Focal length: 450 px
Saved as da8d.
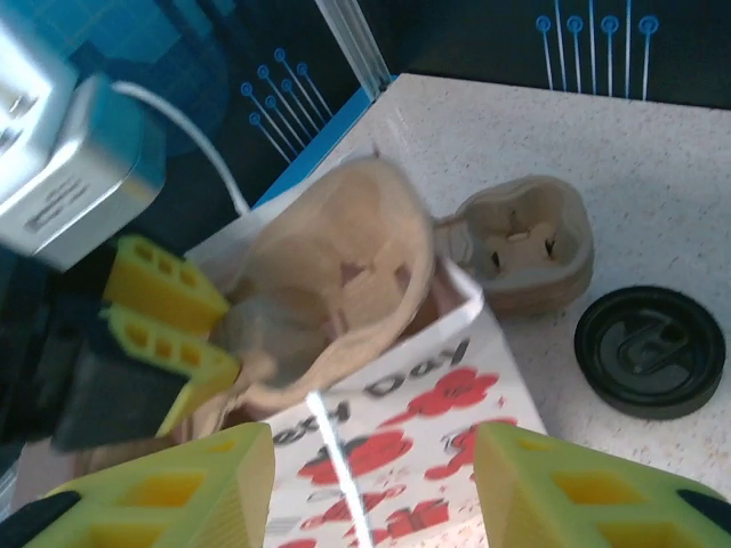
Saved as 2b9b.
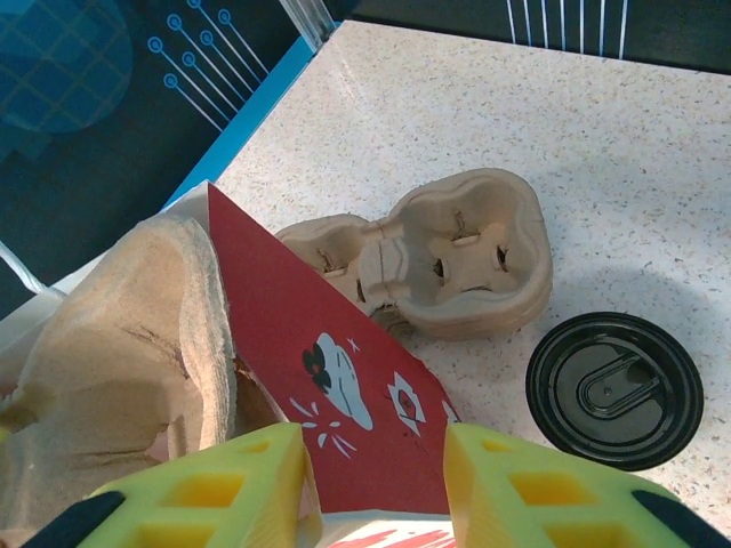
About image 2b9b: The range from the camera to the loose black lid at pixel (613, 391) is 26.5 cm.
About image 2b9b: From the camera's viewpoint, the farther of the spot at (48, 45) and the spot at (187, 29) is the spot at (187, 29).
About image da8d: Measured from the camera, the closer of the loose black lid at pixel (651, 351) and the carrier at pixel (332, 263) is the carrier.
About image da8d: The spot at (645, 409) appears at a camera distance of 29.8 cm.
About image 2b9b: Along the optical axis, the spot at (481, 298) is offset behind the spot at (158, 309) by 12.6 cm.
